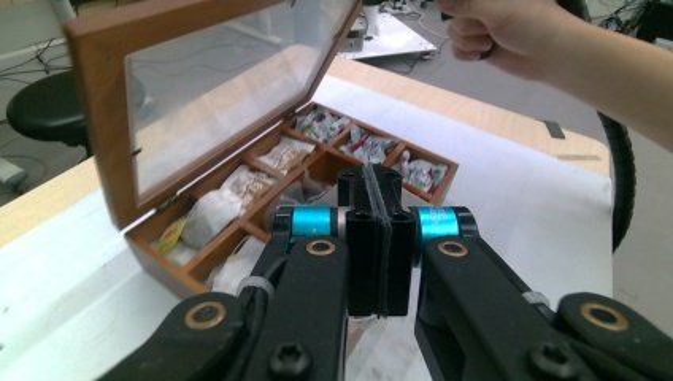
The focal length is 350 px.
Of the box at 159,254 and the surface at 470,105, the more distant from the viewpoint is the surface at 470,105.
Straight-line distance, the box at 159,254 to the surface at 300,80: 8.5 inches.
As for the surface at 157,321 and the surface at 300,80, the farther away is the surface at 300,80.
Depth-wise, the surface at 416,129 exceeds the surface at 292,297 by 17.1 inches.
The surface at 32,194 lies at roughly 14.7 inches from the camera.
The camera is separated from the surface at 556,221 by 15.3 inches.
